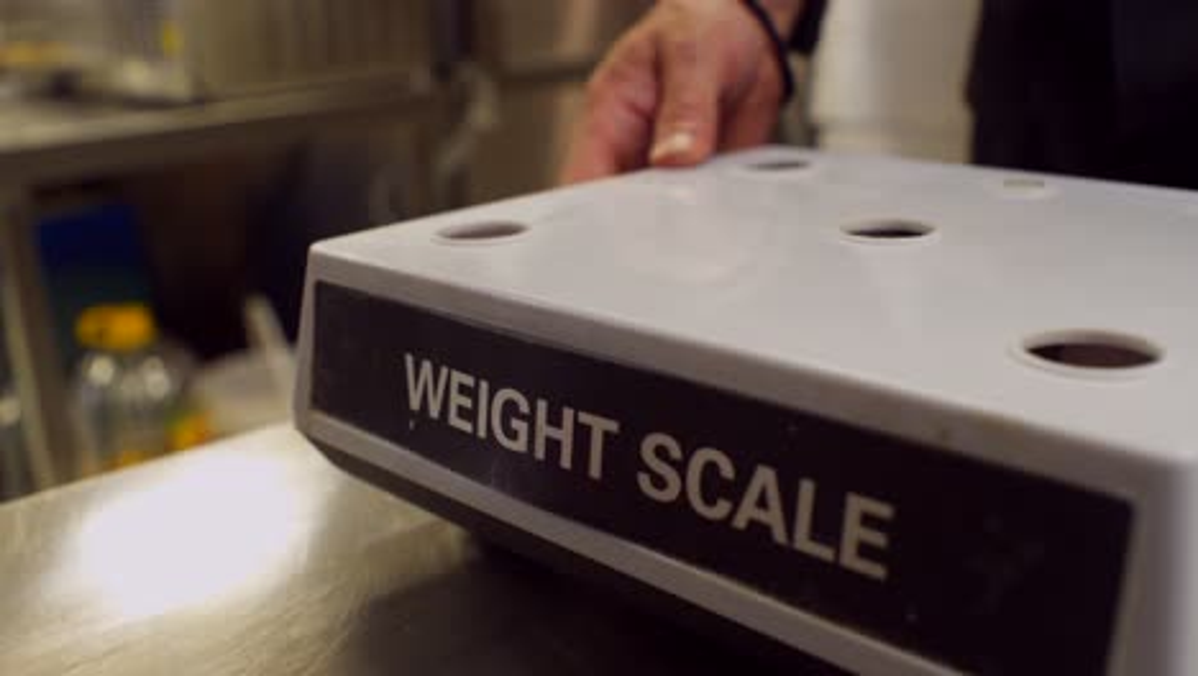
The yellow bottle cap near x=116, y=326 is at a depth of 1115mm.
Judging by eye, the round hole cutout near x=1091, y=352 is 475mm from the camera.
The depth offset of pixel x=899, y=39 relative to pixel x=1048, y=539 is 600mm.
The distance of the yellow bottle cap near x=116, y=326 from the round hole cutout near x=1091, y=352 is about 767mm.
Judging by eye, pixel x=689, y=567 is 472mm from the camera.
